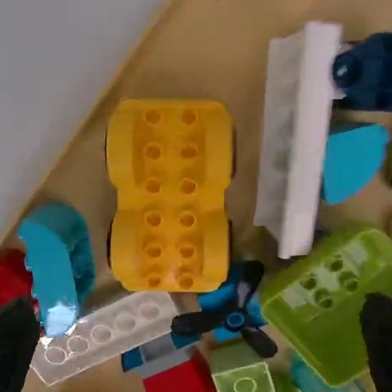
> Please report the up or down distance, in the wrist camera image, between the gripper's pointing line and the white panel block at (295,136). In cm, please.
up by 3
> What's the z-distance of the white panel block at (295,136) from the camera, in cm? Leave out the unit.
14
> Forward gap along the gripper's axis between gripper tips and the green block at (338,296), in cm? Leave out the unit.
7
